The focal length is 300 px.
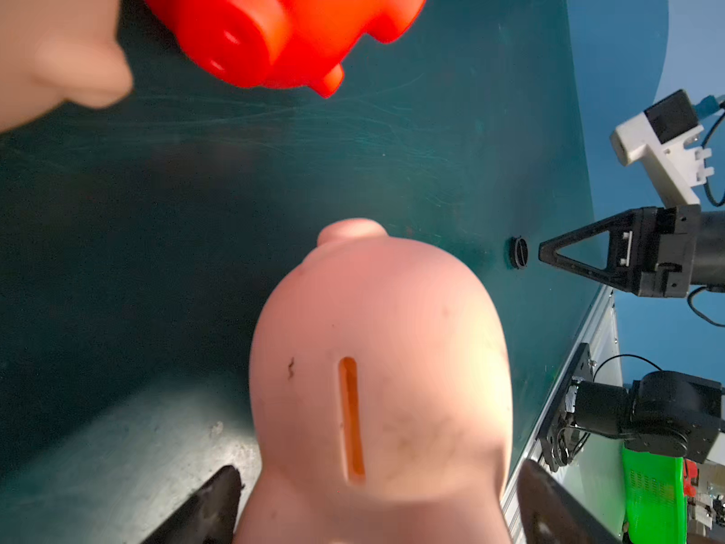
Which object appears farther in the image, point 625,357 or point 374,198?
point 625,357

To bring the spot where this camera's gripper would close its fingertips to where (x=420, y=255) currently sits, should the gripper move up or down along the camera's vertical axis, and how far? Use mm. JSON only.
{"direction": "up", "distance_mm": 58}

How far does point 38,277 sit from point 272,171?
94 mm

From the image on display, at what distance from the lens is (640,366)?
1.935 feet

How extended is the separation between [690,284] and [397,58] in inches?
11.24

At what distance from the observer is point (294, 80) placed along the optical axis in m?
0.12

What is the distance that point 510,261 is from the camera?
31.4 centimetres

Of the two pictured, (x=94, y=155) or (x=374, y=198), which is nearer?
(x=94, y=155)

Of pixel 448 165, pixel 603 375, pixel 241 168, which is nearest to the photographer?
pixel 241 168

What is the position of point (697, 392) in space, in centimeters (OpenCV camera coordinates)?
(38.2, 12.8, 32.0)

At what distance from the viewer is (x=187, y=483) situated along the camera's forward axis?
0.435ft

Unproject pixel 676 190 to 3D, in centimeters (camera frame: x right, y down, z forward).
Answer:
(25.5, -6.2, 23.5)

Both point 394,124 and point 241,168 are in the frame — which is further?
point 394,124

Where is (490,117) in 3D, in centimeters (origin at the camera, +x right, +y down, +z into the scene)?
(12.3, -13.8, 29.0)

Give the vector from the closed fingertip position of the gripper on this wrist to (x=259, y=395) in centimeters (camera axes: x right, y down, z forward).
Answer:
(-3.7, -1.8, 0.1)

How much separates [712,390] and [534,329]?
20.2 centimetres

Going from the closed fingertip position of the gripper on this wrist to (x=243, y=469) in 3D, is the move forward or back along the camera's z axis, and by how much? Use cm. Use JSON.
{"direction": "forward", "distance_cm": 5.3}

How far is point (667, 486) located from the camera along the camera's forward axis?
0.54m

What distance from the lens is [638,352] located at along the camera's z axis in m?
0.58

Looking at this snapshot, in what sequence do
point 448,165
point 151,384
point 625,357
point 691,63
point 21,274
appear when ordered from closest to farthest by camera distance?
point 21,274 < point 151,384 < point 448,165 < point 691,63 < point 625,357

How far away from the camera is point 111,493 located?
11.7cm

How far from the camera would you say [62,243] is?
112 millimetres

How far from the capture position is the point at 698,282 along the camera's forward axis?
0.23 m

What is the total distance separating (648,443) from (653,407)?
0.148 feet

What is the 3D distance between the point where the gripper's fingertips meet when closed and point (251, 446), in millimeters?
85

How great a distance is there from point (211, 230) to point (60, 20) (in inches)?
3.03

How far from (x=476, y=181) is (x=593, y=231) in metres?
0.12
